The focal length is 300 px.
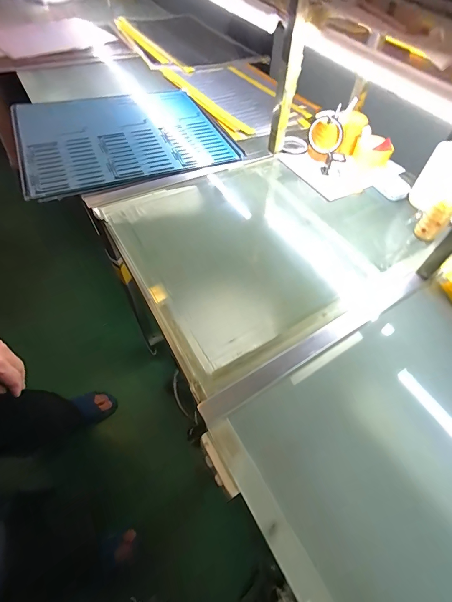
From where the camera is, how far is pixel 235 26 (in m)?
1.58

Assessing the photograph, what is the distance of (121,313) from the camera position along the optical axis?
1540mm

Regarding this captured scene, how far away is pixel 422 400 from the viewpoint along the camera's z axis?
719 millimetres

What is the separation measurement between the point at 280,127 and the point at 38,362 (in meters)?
1.39

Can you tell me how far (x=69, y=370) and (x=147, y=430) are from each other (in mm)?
461

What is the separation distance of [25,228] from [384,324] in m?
1.92

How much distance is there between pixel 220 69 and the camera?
1188 millimetres

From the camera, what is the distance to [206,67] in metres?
1.18

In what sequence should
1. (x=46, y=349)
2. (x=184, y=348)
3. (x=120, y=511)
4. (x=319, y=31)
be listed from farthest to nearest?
(x=46, y=349)
(x=120, y=511)
(x=319, y=31)
(x=184, y=348)

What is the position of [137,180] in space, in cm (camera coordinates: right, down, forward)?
(-20.7, -30.1, 73.4)

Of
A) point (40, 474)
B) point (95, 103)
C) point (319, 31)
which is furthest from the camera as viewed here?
point (40, 474)

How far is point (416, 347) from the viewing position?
2.443 feet

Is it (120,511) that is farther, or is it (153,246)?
(120,511)

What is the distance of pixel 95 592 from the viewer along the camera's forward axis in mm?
968

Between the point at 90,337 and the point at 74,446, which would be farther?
the point at 90,337

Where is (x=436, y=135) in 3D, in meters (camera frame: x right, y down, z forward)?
(0.595, -0.472, 0.755)

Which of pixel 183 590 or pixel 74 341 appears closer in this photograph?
pixel 183 590

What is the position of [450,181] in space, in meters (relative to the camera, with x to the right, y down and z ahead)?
(0.520, -0.281, 0.624)

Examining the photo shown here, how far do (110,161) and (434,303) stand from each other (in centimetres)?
88.4

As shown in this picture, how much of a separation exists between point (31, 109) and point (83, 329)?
0.93 m

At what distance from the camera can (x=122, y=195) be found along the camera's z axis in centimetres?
69.6

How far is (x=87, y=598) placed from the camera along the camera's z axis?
965 millimetres

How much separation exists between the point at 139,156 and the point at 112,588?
1206 millimetres
